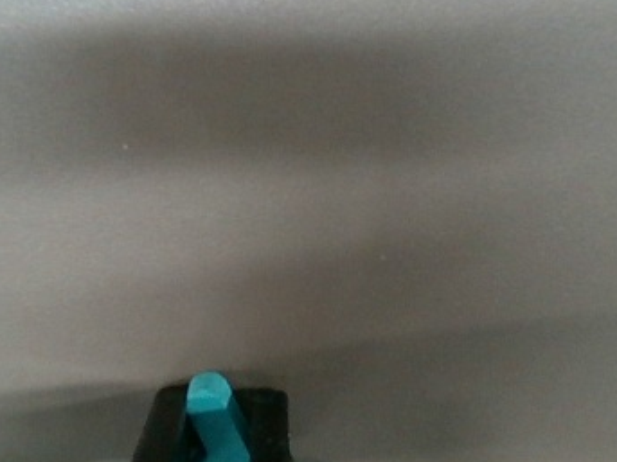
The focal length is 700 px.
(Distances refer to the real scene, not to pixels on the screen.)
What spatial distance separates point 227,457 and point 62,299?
0.049 meters

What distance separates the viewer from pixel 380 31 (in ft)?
0.447

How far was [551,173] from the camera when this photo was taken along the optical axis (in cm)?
15.0

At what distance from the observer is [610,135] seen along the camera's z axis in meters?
0.149

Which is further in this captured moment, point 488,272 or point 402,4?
point 488,272

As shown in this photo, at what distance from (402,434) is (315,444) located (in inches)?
0.79

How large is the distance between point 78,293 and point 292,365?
49 mm

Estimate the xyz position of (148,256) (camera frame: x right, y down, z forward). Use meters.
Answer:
(-0.034, 0.005, 0.146)

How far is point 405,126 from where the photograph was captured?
0.143 meters

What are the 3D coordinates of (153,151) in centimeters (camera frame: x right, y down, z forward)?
(-3.1, -1.6, 13.9)

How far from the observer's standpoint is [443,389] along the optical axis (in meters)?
0.165

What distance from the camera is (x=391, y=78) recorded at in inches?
5.50

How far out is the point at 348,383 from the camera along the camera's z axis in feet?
0.530

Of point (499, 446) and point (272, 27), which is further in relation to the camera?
point (499, 446)

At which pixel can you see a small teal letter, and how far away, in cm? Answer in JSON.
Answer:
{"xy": [216, 435], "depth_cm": 15.1}

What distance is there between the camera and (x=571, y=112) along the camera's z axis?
0.146 metres

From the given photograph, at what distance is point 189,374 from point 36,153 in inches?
2.30

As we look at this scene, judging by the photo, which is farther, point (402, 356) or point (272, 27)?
point (402, 356)
